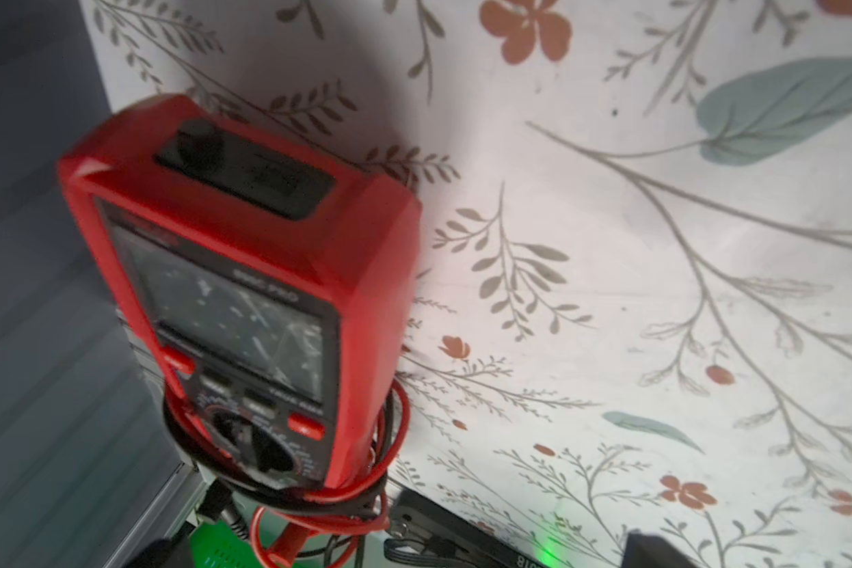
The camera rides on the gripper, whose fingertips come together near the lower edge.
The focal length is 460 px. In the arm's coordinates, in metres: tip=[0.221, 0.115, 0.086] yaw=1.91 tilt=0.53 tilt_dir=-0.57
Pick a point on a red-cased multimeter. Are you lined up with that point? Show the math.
Red-cased multimeter: pixel (253, 245)
Where the gripper would land: (503, 302)
Error right in the picture ≈ -0.044 m
Error up in the picture ≈ 0.045 m
Picture right, in the arm's axes = (cos(yaw), sin(yaw)) = (cos(1.91), sin(1.91)) = (-0.333, 0.943)
Picture up, in the arm's axes = (-sin(yaw), cos(yaw)) = (-0.943, -0.333)
Move = error right * picture right + error up * picture up = -0.044 * (-0.333, 0.943) + 0.045 * (-0.943, -0.333) = (-0.028, -0.056) m
Target = tip + move = (0.221, 0.115) + (-0.028, -0.056) = (0.193, 0.059) m
Distance to move = sqrt((-0.028)^2 + (-0.056)^2) = 0.063 m
Lined up (within 0.02 m)? 0.063 >= 0.02, so no
